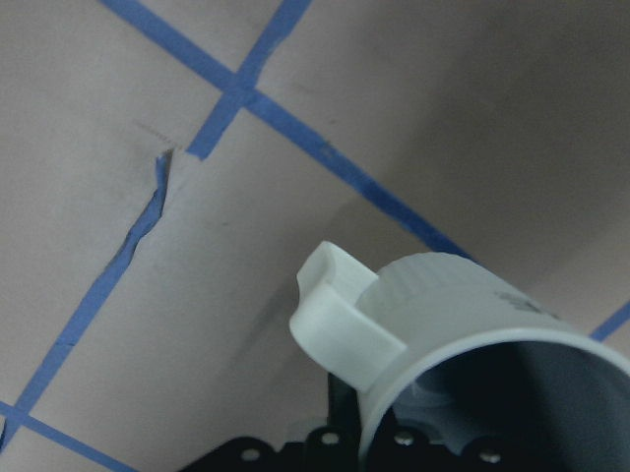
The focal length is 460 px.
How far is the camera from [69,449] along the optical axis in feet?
0.94

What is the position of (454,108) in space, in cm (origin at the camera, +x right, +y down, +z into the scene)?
(6.3, -6.0, 21.2)

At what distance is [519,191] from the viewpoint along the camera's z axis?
0.748ft

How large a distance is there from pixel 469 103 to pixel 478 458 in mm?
159

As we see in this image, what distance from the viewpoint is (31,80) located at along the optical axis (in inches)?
8.00

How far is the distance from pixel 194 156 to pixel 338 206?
7.4 centimetres

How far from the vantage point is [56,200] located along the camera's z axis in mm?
225

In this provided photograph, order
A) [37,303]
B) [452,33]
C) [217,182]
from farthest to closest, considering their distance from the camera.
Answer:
[37,303] > [217,182] > [452,33]

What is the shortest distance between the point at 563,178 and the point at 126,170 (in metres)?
0.21

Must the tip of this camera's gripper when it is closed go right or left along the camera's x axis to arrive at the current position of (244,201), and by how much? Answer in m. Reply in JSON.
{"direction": "left", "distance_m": 0.049}

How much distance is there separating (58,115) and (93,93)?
0.02m

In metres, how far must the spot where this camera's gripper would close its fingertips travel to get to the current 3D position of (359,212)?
0.10

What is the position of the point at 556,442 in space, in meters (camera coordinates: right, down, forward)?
(0.085, 0.073, 0.162)

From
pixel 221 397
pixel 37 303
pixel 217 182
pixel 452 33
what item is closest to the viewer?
pixel 452 33

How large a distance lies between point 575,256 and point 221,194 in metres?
0.19

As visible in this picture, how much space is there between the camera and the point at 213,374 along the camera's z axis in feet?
0.88

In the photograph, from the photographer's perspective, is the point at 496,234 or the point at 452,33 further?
the point at 496,234

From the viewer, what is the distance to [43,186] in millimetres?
222

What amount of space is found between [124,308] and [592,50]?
0.862 ft

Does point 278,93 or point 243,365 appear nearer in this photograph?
point 278,93

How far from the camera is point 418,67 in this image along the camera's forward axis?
204 mm

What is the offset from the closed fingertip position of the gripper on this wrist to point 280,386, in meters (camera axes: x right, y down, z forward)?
(-0.035, 0.031, 0.112)

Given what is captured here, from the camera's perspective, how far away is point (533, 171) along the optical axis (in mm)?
224

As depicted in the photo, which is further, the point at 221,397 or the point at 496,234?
the point at 221,397

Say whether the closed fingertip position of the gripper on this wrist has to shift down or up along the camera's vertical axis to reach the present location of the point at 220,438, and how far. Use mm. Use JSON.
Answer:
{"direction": "down", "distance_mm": 68}

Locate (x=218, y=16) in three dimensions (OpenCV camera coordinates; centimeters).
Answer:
(-4.2, -9.5, 19.5)

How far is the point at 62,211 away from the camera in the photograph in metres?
0.23
